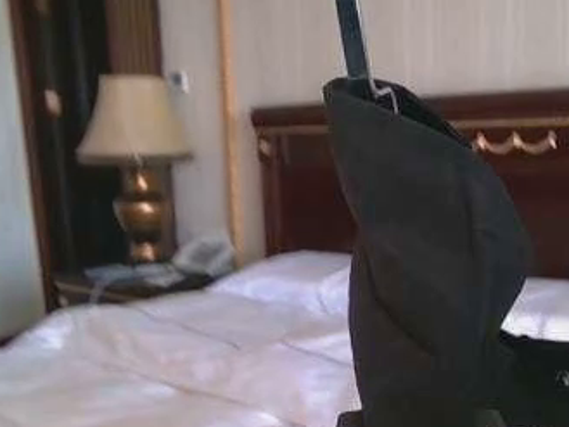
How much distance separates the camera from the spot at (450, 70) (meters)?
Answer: About 2.091 meters from the camera.
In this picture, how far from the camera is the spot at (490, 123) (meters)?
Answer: 1.957 meters, roughly.
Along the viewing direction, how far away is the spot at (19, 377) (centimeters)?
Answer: Approximately 154.3 centimeters.
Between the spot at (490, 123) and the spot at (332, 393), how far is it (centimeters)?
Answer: Straight line: 111.0 centimeters.
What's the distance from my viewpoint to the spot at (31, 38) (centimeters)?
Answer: 375.6 centimeters from the camera.
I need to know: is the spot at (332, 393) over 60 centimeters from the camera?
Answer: Yes.
